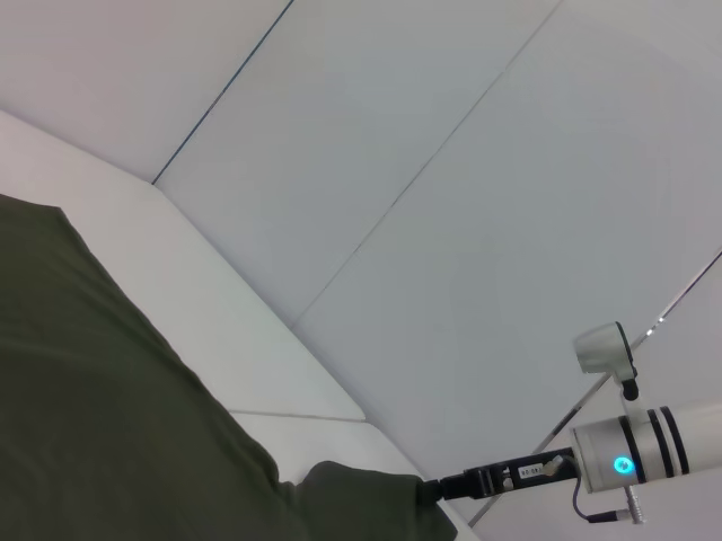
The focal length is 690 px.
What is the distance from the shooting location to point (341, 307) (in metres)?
1.022

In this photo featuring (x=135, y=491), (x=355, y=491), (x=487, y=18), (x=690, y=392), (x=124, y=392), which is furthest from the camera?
(x=487, y=18)

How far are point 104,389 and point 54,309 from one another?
96mm

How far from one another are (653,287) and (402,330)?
329mm

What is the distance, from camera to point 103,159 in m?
1.098

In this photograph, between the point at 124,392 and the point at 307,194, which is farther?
the point at 307,194

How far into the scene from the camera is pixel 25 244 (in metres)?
0.636

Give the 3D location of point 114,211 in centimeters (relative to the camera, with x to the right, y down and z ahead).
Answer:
(-31.6, -8.4, 91.6)

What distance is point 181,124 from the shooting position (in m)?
1.157

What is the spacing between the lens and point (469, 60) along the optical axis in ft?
3.262

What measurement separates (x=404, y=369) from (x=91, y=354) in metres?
0.497

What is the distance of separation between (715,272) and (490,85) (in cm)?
38.9

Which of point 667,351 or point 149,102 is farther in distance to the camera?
point 149,102

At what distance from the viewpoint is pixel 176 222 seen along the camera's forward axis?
1.095 metres

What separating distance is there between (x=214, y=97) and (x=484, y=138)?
473mm

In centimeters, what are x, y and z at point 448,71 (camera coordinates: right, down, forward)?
(13.9, -29.7, 100.7)

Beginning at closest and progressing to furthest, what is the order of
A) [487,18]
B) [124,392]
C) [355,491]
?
1. [124,392]
2. [355,491]
3. [487,18]

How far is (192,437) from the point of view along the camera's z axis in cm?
55.6

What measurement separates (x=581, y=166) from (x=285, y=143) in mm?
461

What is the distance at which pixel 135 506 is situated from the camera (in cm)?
43.8

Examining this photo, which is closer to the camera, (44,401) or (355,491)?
(44,401)

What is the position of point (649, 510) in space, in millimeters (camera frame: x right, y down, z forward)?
(336, 268, 788)

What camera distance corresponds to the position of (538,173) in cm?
92.4
